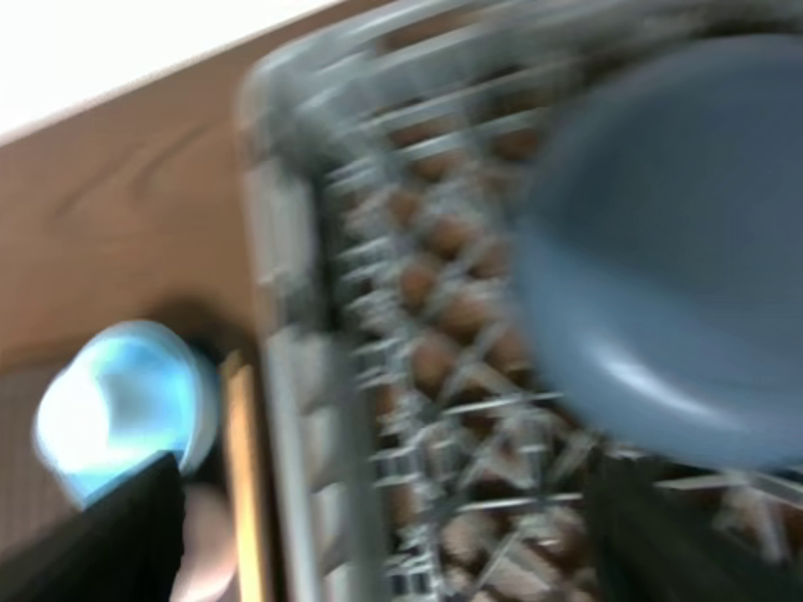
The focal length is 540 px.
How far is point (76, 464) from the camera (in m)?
0.32
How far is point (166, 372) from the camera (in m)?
0.37
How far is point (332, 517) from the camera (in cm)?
27.6
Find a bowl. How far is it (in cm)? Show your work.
Position in the image: (726, 251)
Edge pixels: (712, 42), (712, 467)
Apparent size = 467 − 42 = 425 px
Real size ≈ 18.0 cm
Depth = focal length × real size / apparent size = 540 × 18.0 / 425 = 22.9 cm
